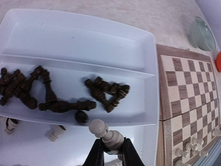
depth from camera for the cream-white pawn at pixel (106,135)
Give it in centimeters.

8.3 centimeters

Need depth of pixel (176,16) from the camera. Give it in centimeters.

32.9 centimeters

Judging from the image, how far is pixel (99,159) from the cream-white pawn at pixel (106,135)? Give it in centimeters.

1.9 centimeters

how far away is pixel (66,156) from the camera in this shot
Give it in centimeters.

15.0 centimeters

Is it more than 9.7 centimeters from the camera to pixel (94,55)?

yep

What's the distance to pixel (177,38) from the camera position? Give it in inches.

11.7 inches

